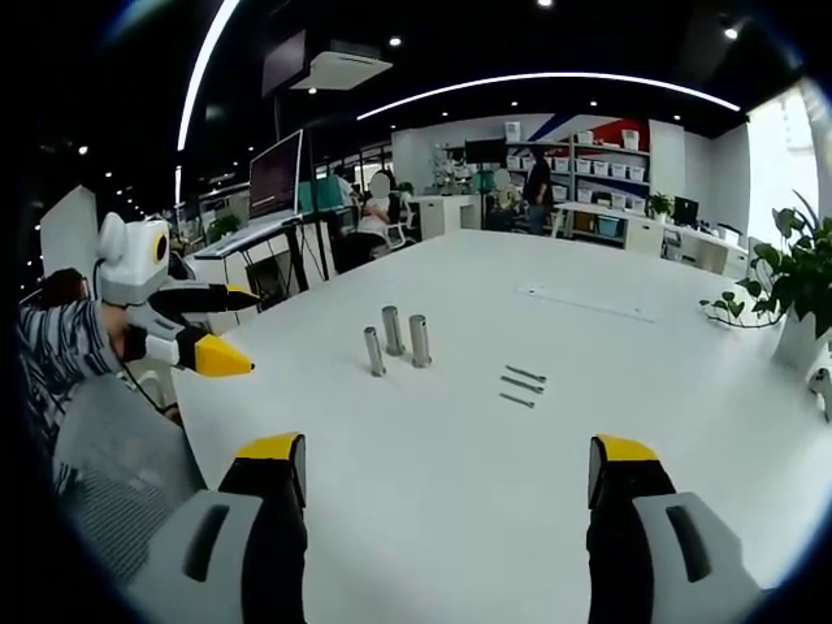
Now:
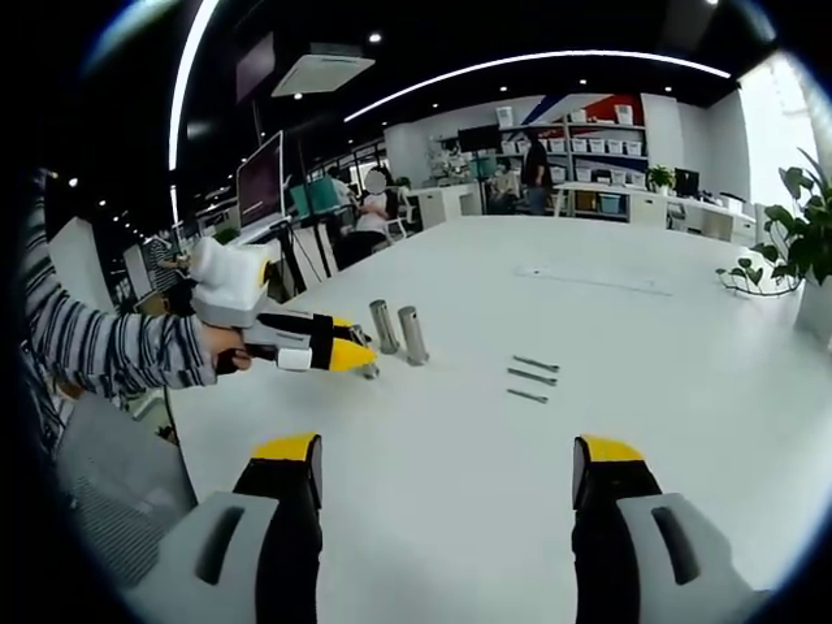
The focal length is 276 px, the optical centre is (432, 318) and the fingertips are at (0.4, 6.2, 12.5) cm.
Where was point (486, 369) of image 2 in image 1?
[482, 376]
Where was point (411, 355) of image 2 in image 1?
[416, 358]
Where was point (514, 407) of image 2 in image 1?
[505, 411]
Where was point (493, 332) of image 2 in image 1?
[489, 343]
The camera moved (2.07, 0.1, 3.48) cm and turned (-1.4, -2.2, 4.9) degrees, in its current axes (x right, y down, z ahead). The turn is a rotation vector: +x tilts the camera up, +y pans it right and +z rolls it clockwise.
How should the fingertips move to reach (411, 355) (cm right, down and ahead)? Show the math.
Same point in image 1: (416, 358)
Lens distortion: small
With the camera's turn undone = (416, 358) rotated by (1.4, 2.2, -4.9) degrees = (430, 352)
Shift in x = 430 - 411 = 19 px
Pixels from centre = 430 - 432 = -2 px
Depth = (focal length · move right - pixels from centre · move ahead) / shift = (276 · 2.07 - (-2) · 3.48) / 19 = (571.32 - (-6.96)) / 19 = 578.28 / 19 = 30.4 cm
Right of the camera = (x - centre x) · depth / focal length = (411 - 432) · 30.4 / 276 = -2.3 cm
Down from the camera = (y - centre y) · depth / focal length = (355 - 318) · 30.4 / 276 = 4.1 cm
Offset = (right, down, depth) - fingertips = (-2.3, 4.1, 30.4) - (0.4, 6.2, 12.5) = (-2.7, -2.1, 17.9) cm
Between the fingers? no
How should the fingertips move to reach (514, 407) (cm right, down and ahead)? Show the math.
Same point in image 1: (505, 411)
Lens distortion: too large to triangulate
Depth by eye ≈ 22.5 cm
Right of the camera ≈ 7.2 cm
Down from the camera ≈ 7.8 cm
Offset = (right, down, depth) - fingertips = (7.2, 7.8, 22.5) - (0.4, 6.2, 12.5) = (6.8, 1.6, 10.0) cm
Between the fingers? no
